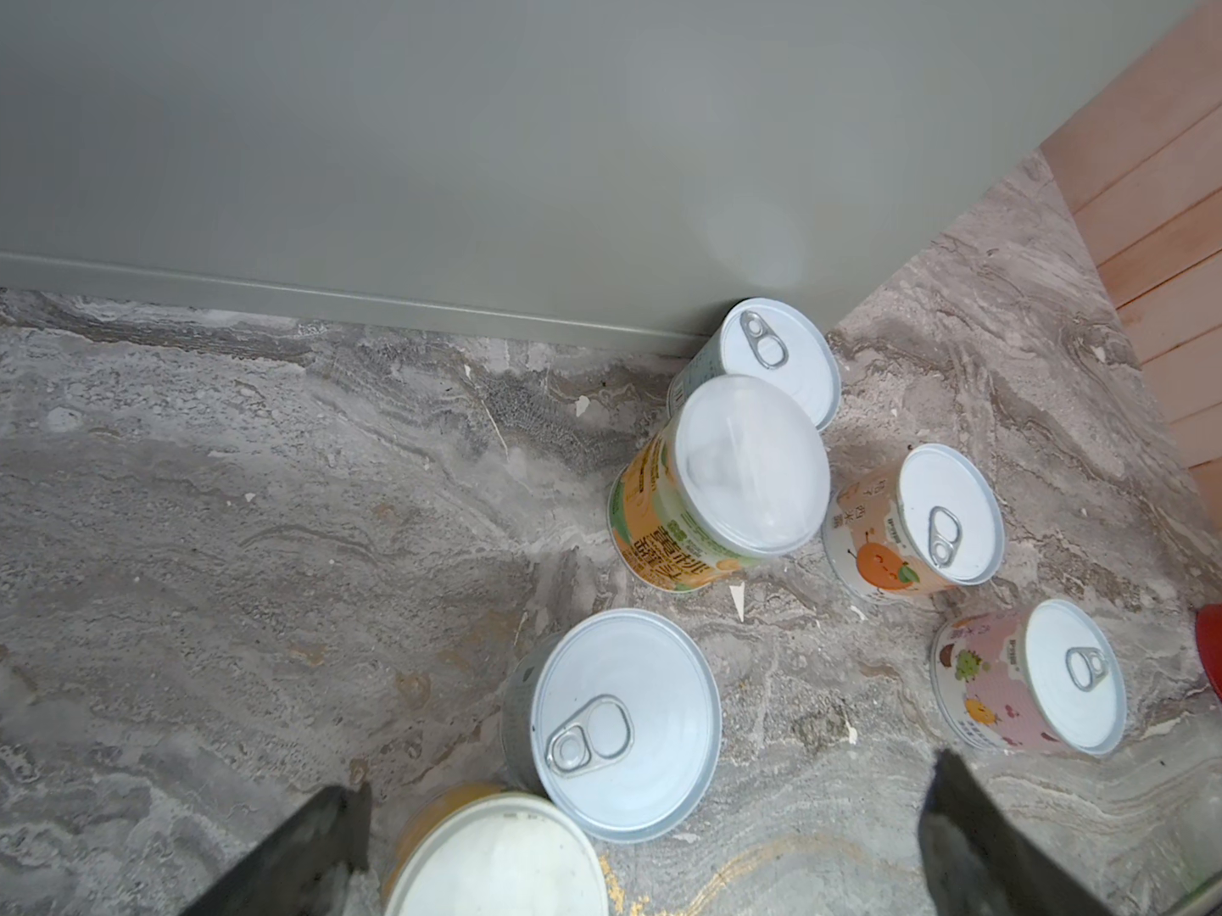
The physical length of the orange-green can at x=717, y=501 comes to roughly 4.2 in.
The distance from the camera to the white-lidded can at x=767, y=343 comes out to 11.8 in.
